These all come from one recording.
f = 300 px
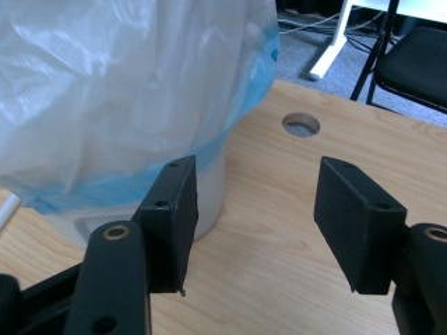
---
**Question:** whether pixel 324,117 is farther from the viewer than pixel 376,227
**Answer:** Yes

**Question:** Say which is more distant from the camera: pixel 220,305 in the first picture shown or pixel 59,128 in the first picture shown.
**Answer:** Pixel 220,305 in the first picture shown

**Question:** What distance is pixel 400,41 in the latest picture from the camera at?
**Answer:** 34.9 inches

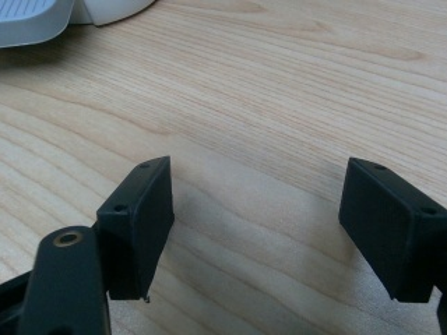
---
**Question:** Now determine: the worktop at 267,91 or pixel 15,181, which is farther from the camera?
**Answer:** The worktop at 267,91

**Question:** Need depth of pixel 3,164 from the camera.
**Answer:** 4.7 inches

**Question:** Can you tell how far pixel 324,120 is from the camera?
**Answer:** 5.0 inches

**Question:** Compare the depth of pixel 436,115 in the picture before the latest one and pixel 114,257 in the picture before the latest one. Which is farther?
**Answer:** Pixel 436,115 in the picture before the latest one

